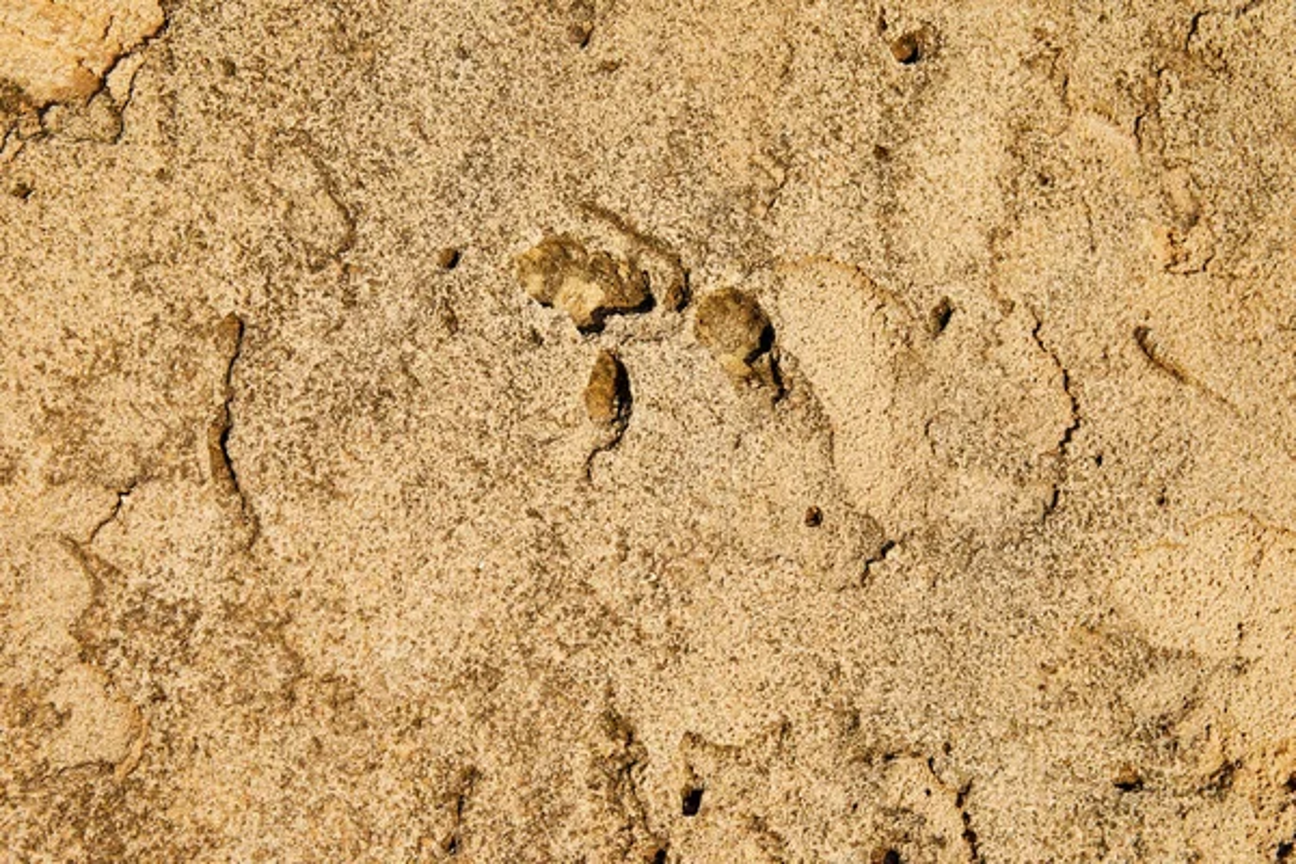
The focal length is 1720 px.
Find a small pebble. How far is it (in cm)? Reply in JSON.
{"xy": [582, 281], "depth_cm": 30.0}
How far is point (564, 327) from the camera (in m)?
0.30
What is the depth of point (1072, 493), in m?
0.30
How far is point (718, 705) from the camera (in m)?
0.30
